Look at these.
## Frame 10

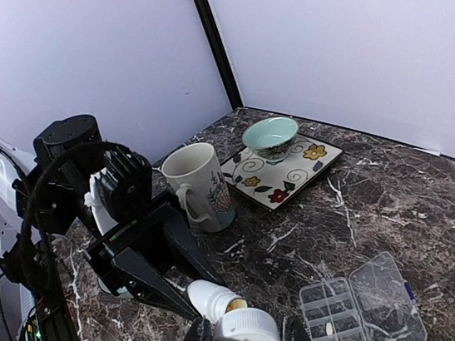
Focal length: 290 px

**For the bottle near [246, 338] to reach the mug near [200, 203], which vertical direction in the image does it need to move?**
up

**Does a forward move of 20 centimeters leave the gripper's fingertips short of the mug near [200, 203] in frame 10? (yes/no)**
Yes.

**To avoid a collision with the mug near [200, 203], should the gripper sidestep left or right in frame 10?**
right

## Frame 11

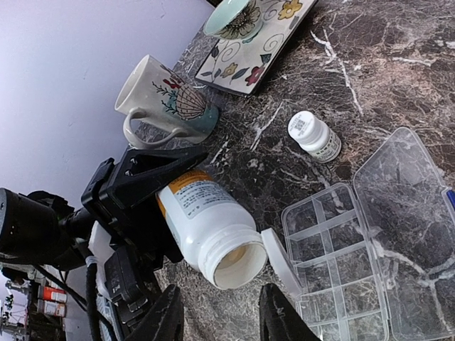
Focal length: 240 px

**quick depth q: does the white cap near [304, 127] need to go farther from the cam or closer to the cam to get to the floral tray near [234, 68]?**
farther

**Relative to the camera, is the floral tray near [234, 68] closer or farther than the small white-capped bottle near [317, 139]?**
farther

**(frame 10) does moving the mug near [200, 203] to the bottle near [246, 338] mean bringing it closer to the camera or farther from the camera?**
closer

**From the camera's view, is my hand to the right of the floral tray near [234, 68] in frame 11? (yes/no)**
No.

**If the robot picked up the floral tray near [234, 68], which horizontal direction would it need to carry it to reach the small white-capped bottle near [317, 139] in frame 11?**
right

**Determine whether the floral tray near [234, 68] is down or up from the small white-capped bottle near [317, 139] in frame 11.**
up

